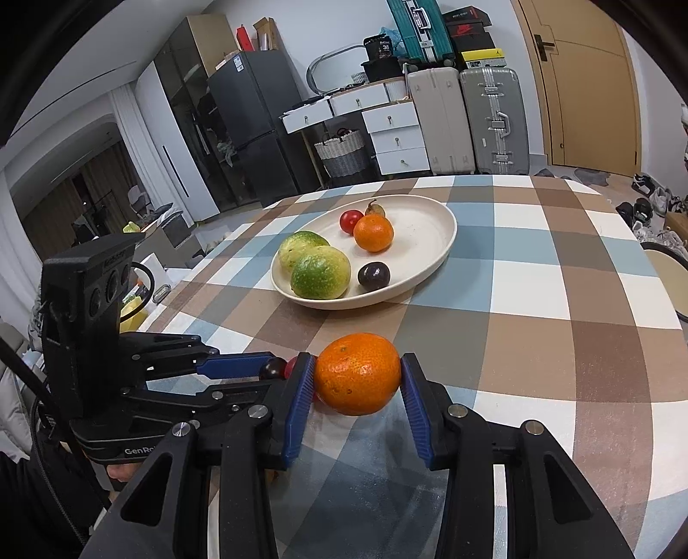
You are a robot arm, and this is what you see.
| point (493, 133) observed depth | 113.5 centimeters |
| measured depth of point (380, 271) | 21.3 centimeters |
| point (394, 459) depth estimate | 12.4 centimeters |
